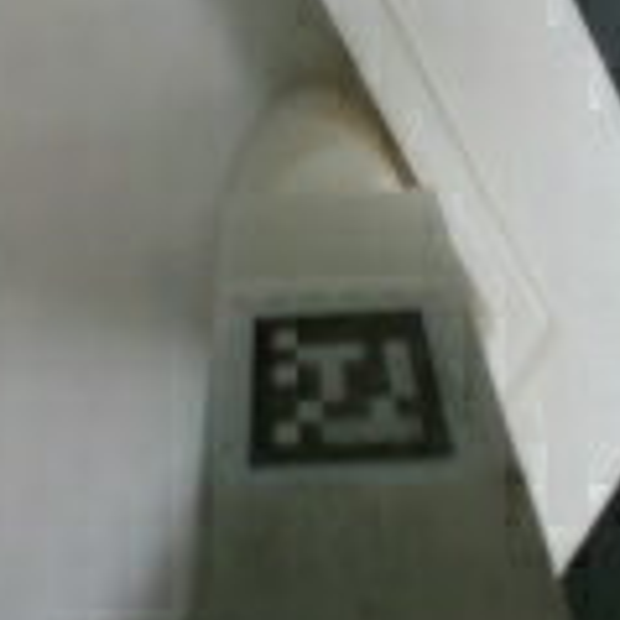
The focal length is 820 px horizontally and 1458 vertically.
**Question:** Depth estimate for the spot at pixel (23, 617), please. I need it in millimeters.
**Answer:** 160 millimeters

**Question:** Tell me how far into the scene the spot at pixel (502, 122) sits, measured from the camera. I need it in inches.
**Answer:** 4.9 inches

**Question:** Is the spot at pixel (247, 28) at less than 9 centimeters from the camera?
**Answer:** no

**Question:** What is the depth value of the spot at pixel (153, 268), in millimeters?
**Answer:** 150 millimeters

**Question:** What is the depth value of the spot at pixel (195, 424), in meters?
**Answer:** 0.156 meters

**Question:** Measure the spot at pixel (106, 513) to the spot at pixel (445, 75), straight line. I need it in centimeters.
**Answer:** 8.1 centimeters

